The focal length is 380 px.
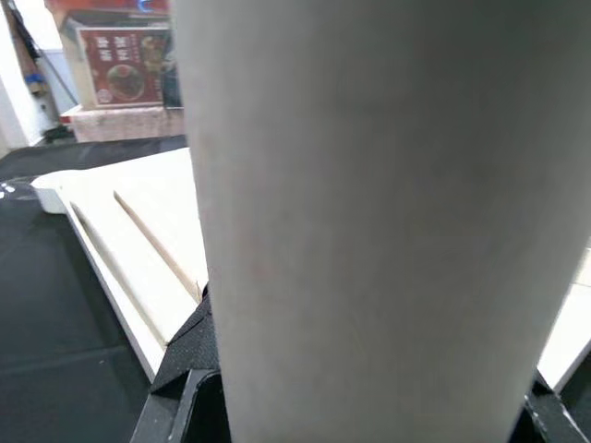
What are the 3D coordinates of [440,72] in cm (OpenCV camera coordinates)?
(1.5, -1.5, 3.9)

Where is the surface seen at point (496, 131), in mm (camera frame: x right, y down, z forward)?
(22, -10, 41)

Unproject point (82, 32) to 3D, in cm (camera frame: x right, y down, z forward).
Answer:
(-51.7, -44.8, 89.0)

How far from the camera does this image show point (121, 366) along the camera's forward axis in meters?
0.241

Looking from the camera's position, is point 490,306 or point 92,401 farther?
point 92,401

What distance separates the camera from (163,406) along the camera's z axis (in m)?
0.063

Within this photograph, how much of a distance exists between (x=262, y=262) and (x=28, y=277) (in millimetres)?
364

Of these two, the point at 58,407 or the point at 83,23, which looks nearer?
the point at 58,407

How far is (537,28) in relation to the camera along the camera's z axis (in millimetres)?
38

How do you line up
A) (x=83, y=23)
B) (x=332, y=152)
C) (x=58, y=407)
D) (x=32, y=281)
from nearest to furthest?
(x=332, y=152), (x=58, y=407), (x=32, y=281), (x=83, y=23)

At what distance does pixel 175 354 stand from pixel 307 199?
45mm

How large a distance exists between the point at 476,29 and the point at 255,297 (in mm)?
43

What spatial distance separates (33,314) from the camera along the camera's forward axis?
287 millimetres

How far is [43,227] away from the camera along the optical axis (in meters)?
0.404

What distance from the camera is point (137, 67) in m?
0.945

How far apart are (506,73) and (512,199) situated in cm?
1.5

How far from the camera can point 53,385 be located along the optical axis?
0.231m

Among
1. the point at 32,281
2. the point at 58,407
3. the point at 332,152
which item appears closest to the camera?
the point at 332,152

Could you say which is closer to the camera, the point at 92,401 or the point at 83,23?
the point at 92,401

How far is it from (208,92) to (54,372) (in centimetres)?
26.9

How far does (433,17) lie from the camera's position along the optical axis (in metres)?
0.037

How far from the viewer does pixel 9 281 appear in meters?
0.323
